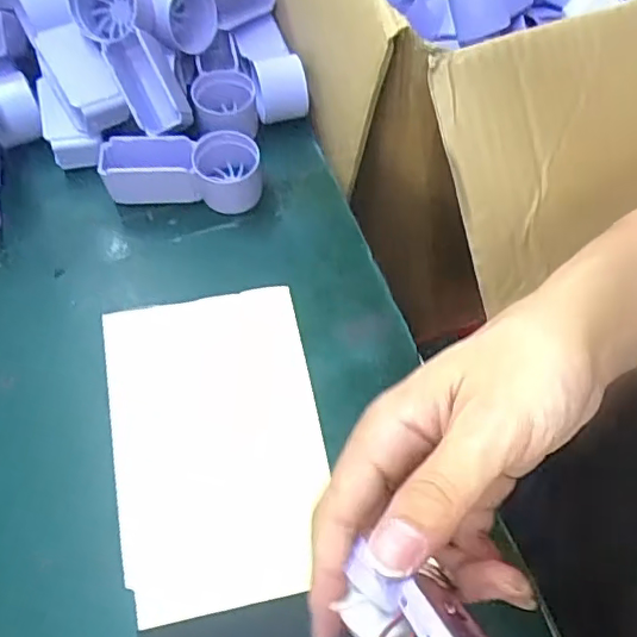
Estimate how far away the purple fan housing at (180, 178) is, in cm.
40.2
